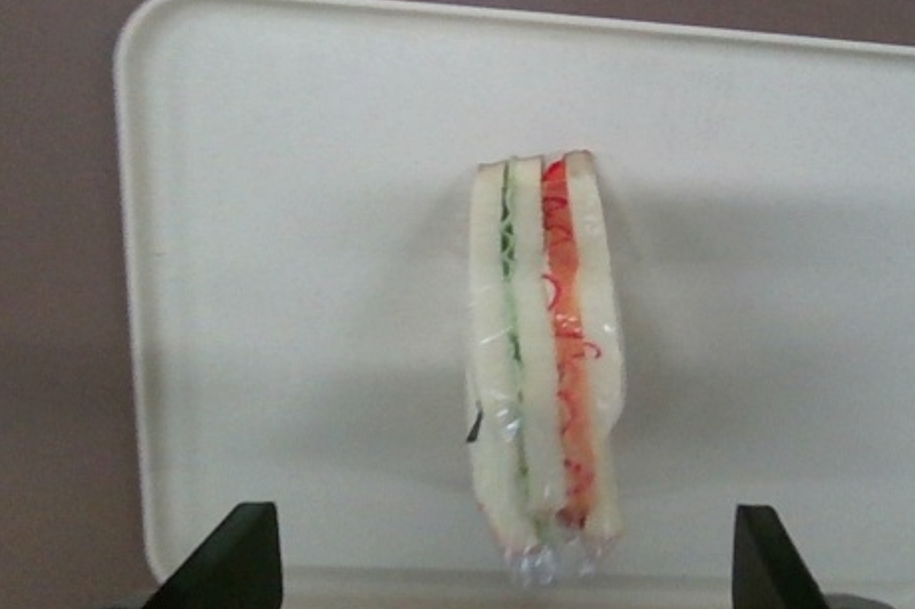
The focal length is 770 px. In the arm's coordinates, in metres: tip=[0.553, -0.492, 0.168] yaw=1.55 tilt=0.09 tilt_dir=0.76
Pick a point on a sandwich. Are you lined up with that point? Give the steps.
Sandwich: at (546, 369)
Where the gripper would land: (514, 360)
Gap right in the image ≈ 0.010 m
Gap up in the image ≈ -0.003 m
Image right, in the arm's axes = (cos(yaw), sin(yaw)) = (cos(1.55), sin(1.55)) = (0.021, 1.000)
Image up, in the arm's axes = (-sin(yaw), cos(yaw)) = (-1.000, 0.021)
Move = gap right × image right + gap up × image up = 0.010 × (0.021, 1.000) + (-0.003) × (-1.000, 0.021) = (0.003, 0.010) m
Goal = tip + move = (0.553, -0.492) + (0.003, 0.010) = (0.556, -0.482) m
Distance to move = √(0.003² + 0.010²) = 0.010 m
Lined up (within 0.02 m)? 0.010 < 0.02, so yes
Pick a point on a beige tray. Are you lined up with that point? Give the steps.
Beige tray: at (844, 319)
Where the gripper would land: (514, 360)
Gap right in the image ≈ 0.141 m
Gap up in the image ≈ -0.011 m (measured in the arm's xy plane; from this camera angle, the point appears above the landing spot)
Image right, in the arm's axes = (cos(yaw), sin(yaw)) = (cos(1.55), sin(1.55)) = (0.021, 1.000)
Image up, in the arm's axes = (-sin(yaw), cos(yaw)) = (-1.000, 0.021)
Move = gap right × image right + gap up × image up = 0.141 × (0.021, 1.000) + (-0.011) × (-1.000, 0.021) = (0.014, 0.141) m
Goal = tip + move = (0.553, -0.492) + (0.014, 0.141) = (0.567, -0.351) m
Distance to move = √(0.014² + 0.141²) = 0.142 m
Lined up (within 0.02 m)? 0.142 ≥ 0.02, so no
